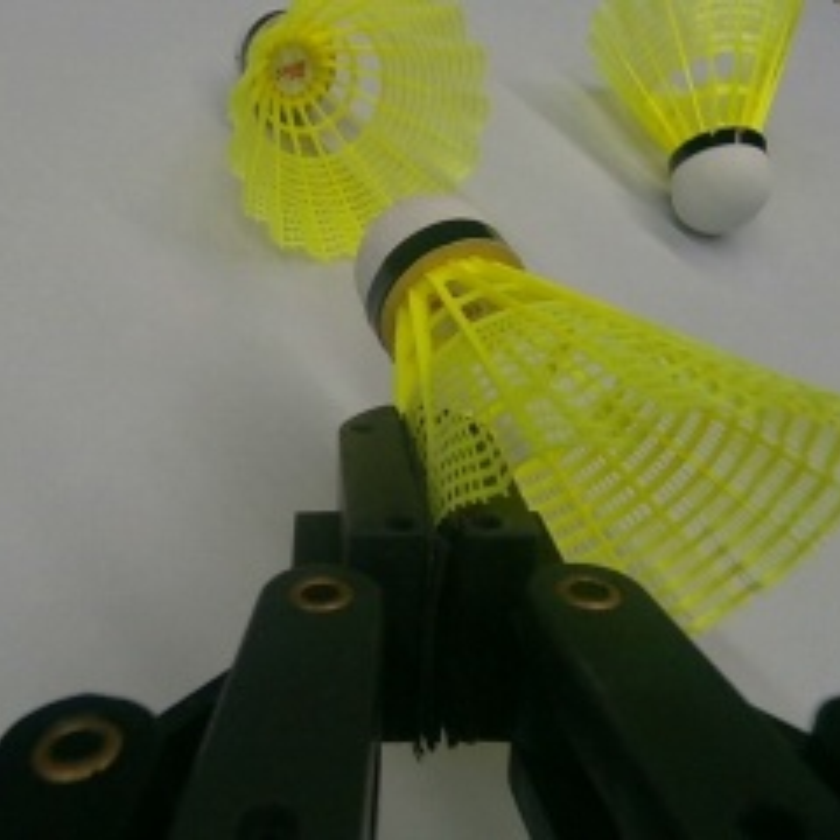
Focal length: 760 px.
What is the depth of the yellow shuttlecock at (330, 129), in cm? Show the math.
True span ≈ 6.0 cm
Edge pixels: (236, 129), (481, 129)
Span in the image = 481 − 236 = 245 px
Distance from the camera = focal length × true span ÷ span in the image = 760 × 6.0 ÷ 245 = 18.6 cm
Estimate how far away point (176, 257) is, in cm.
18.5
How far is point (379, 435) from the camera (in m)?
0.094
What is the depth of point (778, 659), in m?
0.152
